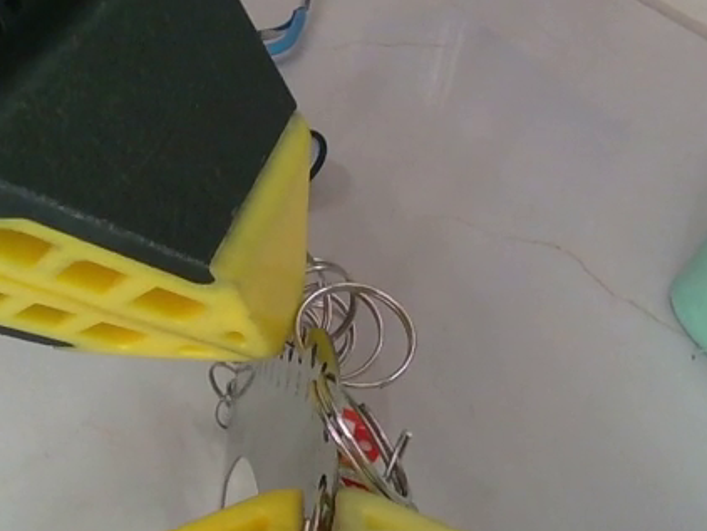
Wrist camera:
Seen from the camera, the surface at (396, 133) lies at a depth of 404 mm.
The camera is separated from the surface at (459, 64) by 474 mm.
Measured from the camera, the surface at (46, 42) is 75 mm away.
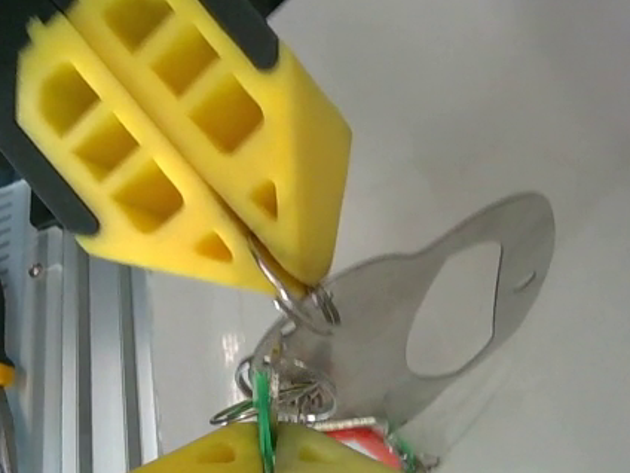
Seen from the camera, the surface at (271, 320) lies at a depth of 296 mm.
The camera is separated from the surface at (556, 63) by 317 mm.
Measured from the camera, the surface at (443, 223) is 294 mm away.
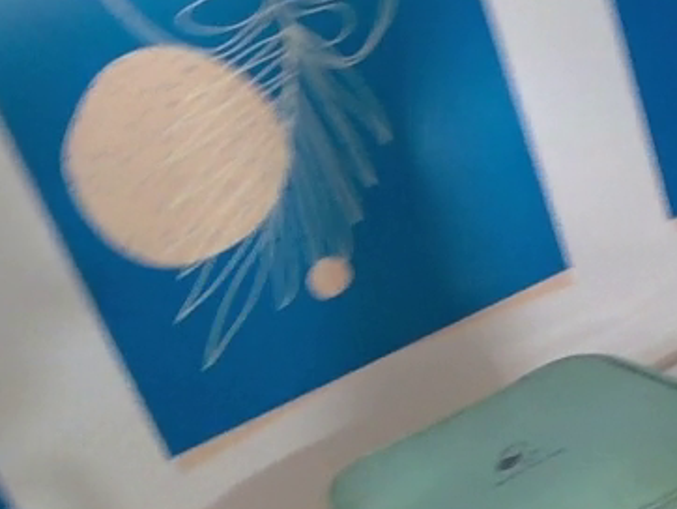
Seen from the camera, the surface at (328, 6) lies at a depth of 643 mm.
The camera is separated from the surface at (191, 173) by 625 mm.
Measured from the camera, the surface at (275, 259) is 644 mm away.
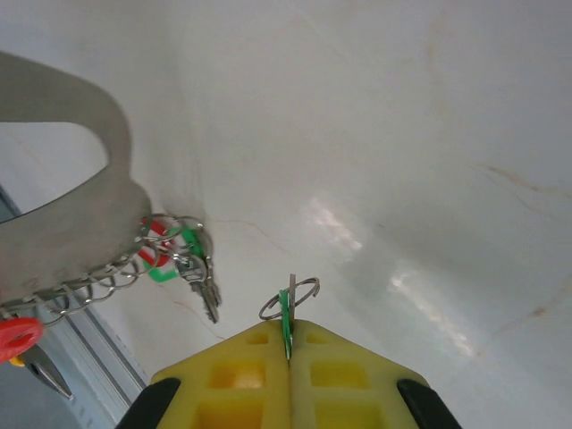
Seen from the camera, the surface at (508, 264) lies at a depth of 102 mm.
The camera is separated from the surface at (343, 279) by 132 mm.
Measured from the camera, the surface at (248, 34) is 131 mm away.
